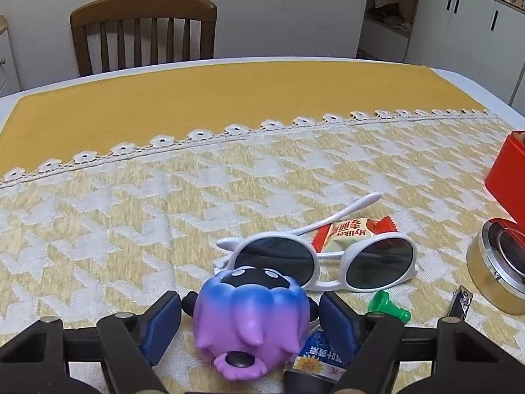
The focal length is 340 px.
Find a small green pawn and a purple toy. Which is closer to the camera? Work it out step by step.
Small green pawn: at (381, 302), depth ≈ 17.7 cm
Purple toy: at (249, 314), depth ≈ 13.0 cm
Depths: 13.0 < 17.7
Closer to the camera: purple toy
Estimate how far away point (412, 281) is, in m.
0.20
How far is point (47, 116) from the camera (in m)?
0.32
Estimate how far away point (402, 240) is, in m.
0.17
